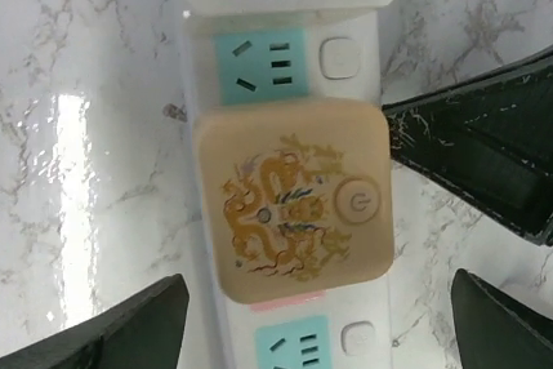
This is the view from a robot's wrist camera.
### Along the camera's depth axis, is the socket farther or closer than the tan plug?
farther

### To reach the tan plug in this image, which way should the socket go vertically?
up

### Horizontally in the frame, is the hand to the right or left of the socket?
right

